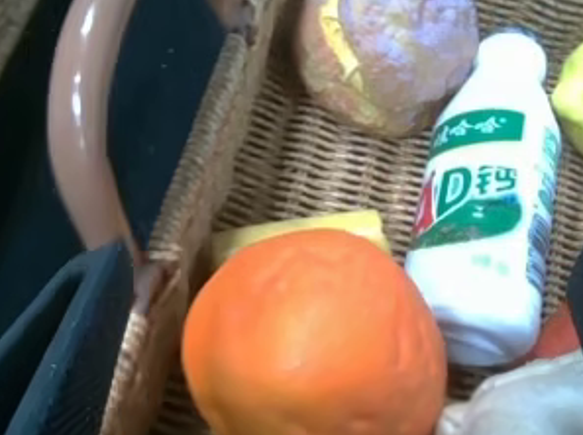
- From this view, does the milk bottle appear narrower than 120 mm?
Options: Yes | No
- Yes
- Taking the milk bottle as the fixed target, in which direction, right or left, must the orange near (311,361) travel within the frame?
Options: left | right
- right
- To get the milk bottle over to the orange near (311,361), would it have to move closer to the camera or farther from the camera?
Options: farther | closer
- closer
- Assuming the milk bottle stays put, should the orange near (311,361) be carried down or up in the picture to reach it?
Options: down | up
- up
